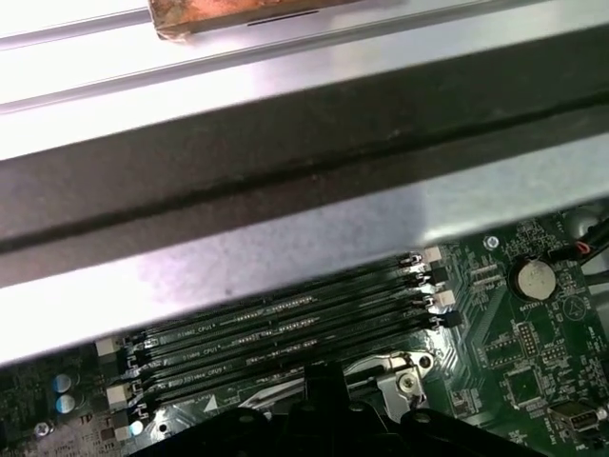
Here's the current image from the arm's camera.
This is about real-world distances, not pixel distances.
The spot at (210, 210) and the spot at (550, 383) are 21.4 centimetres apart.
The spot at (121, 96) and the spot at (414, 372) are 21.6 centimetres apart.
The spot at (383, 61) and the spot at (496, 388) are 19.2 centimetres apart.
Along the camera's viewing axis, the spot at (496, 388) is 18.4 centimetres out.
The camera is separated from the spot at (414, 372) by 17.8 centimetres.
The estimated depth of the spot at (425, 257) from the camera is 17.3 centimetres.
The depth of the spot at (383, 61) exceeds that of the spot at (210, 210) by 19.1 centimetres.
